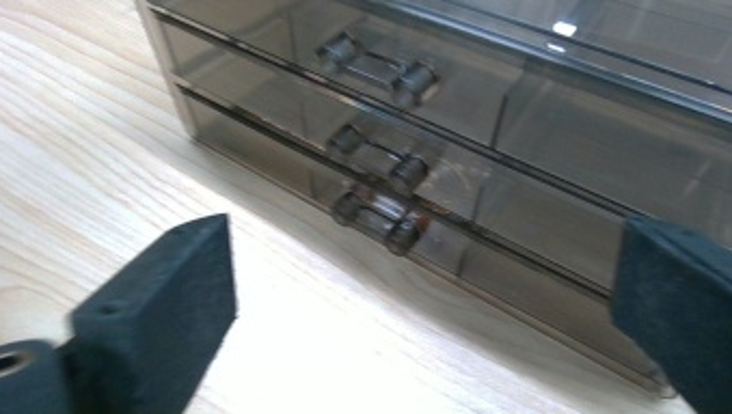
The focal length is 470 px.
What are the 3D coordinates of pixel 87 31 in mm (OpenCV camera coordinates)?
(-181, -115, 310)

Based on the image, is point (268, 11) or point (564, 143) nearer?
point (564, 143)

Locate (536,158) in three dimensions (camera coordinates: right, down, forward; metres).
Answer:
(0.045, -0.013, 0.121)

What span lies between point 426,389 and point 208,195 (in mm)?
128

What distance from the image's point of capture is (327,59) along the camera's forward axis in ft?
0.426

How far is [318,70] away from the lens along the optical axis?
0.150m

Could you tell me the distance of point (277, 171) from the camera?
0.212 meters

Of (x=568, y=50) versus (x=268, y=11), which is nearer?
(x=568, y=50)

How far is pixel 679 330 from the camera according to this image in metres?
0.074

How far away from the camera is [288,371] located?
0.540 feet

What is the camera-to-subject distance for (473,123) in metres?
0.126

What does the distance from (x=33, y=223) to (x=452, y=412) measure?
0.633ft

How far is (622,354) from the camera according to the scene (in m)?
0.155

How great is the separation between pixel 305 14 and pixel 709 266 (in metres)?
0.118

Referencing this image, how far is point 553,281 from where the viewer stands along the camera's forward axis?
149mm

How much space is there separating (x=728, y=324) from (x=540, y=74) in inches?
2.47

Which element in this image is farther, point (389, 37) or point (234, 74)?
point (234, 74)
